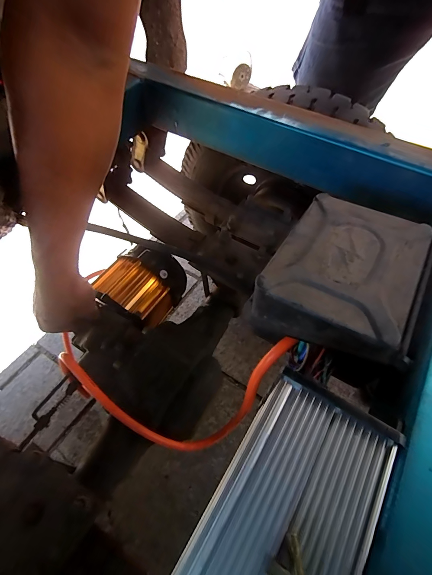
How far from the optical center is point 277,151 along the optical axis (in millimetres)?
397

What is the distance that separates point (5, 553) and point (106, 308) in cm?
29.2

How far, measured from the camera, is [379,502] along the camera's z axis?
0.153 m

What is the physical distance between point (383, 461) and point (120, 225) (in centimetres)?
69.9

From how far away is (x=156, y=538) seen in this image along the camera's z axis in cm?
55.6

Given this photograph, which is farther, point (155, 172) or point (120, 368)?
point (155, 172)

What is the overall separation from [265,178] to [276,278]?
0.472 metres

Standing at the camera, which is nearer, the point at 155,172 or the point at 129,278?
the point at 129,278

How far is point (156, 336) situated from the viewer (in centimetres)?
43.7

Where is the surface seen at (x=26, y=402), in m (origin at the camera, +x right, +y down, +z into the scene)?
(-0.442, 0.268, 0.692)

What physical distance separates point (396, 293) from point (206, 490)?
56.0 centimetres

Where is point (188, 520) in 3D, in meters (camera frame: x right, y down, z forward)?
(-0.054, 0.448, 0.570)

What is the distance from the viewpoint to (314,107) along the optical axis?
0.451 meters

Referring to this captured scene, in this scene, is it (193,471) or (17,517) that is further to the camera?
(193,471)

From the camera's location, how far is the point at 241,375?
0.731 meters

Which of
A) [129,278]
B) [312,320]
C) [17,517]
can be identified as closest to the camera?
[312,320]

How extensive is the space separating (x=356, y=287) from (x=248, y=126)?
0.926 ft

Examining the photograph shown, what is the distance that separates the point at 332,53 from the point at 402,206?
1.137 feet

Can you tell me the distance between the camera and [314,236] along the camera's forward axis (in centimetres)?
27.7

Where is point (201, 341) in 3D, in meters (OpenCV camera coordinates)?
(-0.023, 0.084, 0.463)

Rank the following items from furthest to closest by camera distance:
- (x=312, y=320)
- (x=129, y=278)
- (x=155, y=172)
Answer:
(x=155, y=172), (x=129, y=278), (x=312, y=320)

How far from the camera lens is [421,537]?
0.480ft

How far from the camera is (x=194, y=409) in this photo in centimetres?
40.3
